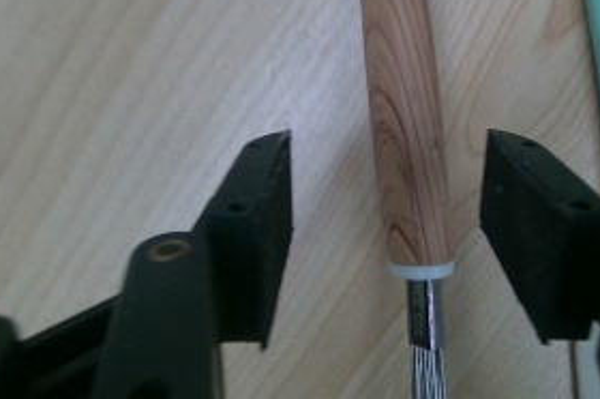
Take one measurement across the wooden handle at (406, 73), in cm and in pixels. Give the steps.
True size ≈ 1.9 cm
Opposite edges: (367, 78), (435, 71)
Size in pixels = √((435 − 367)² + (78 − 71)²) = 68 px
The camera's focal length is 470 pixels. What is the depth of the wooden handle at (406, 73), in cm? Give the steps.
Depth = focal length × true size / size in pixels = 470 × 1.9 / 68 = 13.1 cm
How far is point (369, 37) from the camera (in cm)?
13.5
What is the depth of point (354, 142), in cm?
15.1
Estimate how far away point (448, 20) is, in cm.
14.6
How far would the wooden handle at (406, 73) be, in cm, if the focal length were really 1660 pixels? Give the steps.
Depth = focal length × true size / size in pixels = 1660 × 1.9 / 68 = 46.4 cm
